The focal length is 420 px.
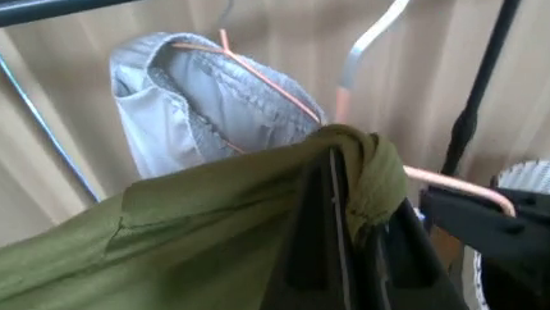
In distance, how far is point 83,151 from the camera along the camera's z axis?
2.506 feet

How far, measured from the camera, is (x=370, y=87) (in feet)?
2.889

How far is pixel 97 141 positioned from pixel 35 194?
0.655ft

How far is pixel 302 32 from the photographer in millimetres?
745

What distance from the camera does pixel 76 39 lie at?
649mm

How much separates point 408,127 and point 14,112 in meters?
0.805

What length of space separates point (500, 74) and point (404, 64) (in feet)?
1.018

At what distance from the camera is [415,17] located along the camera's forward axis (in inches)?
30.97

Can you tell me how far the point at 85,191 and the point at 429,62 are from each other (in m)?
0.744

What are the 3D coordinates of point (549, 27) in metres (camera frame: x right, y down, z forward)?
(0.634, -0.296, 0.924)

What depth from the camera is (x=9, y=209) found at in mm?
838

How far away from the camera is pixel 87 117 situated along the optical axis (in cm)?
73.5

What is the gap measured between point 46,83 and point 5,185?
276 millimetres

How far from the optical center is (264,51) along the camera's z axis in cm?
75.1

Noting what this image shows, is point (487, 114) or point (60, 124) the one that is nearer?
point (60, 124)

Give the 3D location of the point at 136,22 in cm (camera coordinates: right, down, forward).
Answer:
(-20.6, -19.8, 66.0)

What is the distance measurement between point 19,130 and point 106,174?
0.167 meters

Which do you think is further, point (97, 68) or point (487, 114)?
point (487, 114)

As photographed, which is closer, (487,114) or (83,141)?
(83,141)

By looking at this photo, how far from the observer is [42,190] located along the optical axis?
0.834 metres

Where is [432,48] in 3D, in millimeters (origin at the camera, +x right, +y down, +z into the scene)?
(329, -222, 854)
